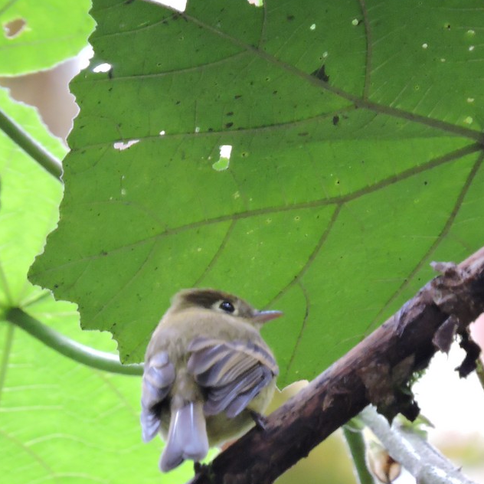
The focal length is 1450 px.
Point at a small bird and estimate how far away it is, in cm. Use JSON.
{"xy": [205, 374], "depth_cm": 77.4}
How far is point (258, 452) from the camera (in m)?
0.646
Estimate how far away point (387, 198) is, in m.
0.741
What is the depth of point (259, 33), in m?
0.686
